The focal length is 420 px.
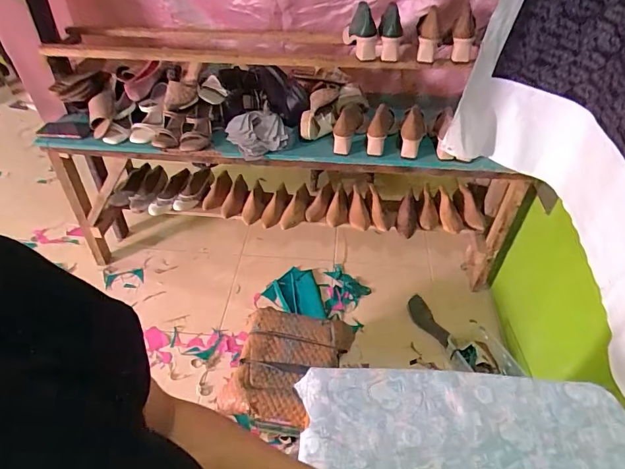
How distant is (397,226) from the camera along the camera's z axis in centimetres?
161.5

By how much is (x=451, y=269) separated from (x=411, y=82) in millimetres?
770

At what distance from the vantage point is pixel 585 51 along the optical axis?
108.2 cm

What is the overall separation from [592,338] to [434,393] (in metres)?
0.996

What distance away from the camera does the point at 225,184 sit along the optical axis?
5.918 ft

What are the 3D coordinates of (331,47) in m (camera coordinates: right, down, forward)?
(0.057, -0.569, 1.278)

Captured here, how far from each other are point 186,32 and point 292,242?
0.910 metres

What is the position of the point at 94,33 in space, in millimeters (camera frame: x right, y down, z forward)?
(-751, -695, 1453)

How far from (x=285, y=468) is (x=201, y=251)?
5.277ft

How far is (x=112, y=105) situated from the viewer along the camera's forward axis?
4.708 feet

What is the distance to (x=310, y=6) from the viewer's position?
4.603ft

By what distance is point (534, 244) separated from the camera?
4.687 ft

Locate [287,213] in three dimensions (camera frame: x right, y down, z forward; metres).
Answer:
(-0.098, -0.085, 1.674)

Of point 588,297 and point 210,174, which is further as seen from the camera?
point 210,174

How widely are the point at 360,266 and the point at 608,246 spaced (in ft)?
3.337

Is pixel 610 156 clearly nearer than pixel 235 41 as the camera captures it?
Yes

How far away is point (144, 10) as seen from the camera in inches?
58.63

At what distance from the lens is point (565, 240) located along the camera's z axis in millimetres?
1312

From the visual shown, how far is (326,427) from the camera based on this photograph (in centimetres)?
59.4

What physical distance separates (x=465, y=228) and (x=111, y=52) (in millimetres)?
1384

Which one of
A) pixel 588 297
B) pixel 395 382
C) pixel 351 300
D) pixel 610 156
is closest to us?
pixel 395 382

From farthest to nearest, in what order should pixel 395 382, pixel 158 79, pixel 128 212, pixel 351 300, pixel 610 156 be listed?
pixel 128 212, pixel 351 300, pixel 158 79, pixel 610 156, pixel 395 382

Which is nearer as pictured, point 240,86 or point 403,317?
point 240,86
